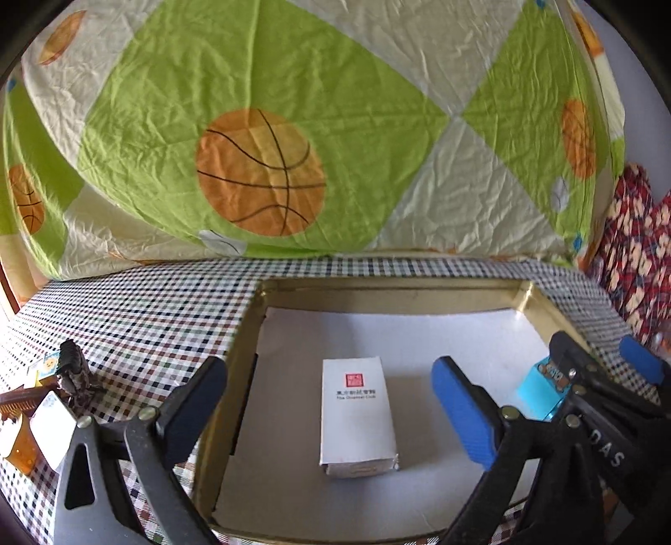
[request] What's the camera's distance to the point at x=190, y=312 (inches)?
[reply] 10.3 in
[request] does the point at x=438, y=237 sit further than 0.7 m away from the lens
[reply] no
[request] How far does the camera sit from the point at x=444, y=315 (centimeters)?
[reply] 24.2 cm
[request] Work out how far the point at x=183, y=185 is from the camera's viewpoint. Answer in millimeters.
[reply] 261 mm
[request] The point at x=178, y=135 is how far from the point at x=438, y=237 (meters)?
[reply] 0.365 m
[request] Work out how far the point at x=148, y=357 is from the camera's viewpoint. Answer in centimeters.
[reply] 19.8 cm
